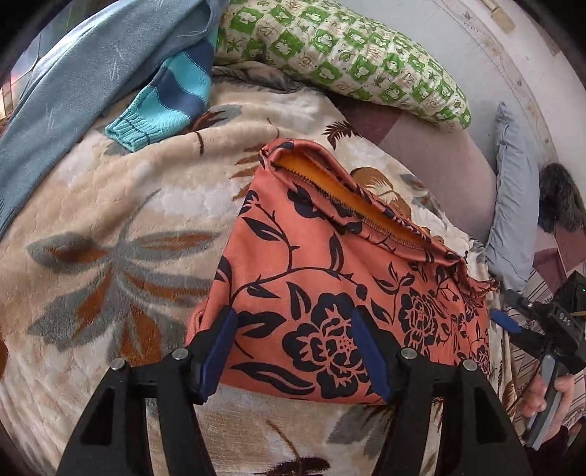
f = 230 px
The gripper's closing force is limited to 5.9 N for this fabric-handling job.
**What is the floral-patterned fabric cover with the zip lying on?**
a leaf-print blanket

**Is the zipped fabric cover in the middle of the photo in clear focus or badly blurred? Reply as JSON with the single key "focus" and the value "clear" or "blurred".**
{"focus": "clear"}

**Find the real distance, not the image one, between the blanket at (110, 227) and point (158, 191). Give it in centimeters. Reply in plain English.**
5.1cm or so.

**Say the depth of point (220, 404). Give it in centimeters. Reply in plain English.**
The depth is 11.1cm.

**Depth check: which is nearer the camera, the blanket at (110, 227) or point (158, 191)? Reply in plain English.**
That's the blanket at (110, 227).

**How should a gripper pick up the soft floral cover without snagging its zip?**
Pinch a fabric fold away from the zip

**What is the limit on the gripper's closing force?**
5.9 N

